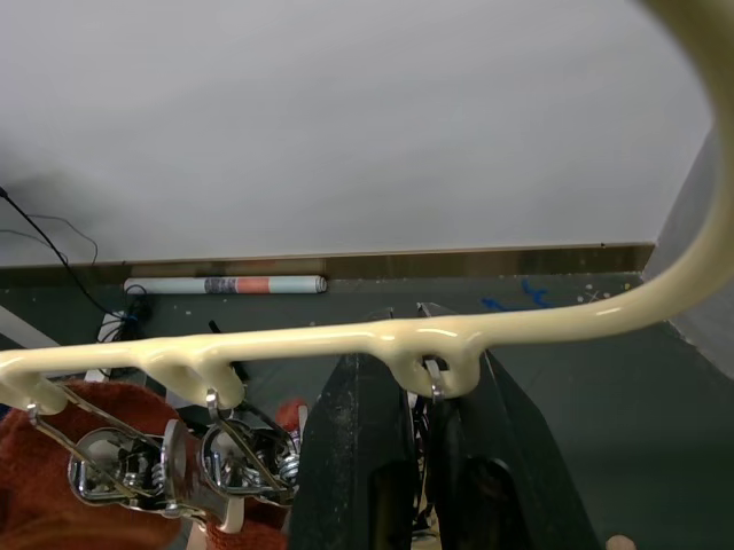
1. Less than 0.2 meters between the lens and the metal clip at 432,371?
yep
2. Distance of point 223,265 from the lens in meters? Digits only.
1.183
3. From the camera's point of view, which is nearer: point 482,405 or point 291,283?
point 482,405
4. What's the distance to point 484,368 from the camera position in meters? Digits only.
0.072
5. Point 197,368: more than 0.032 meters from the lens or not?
yep
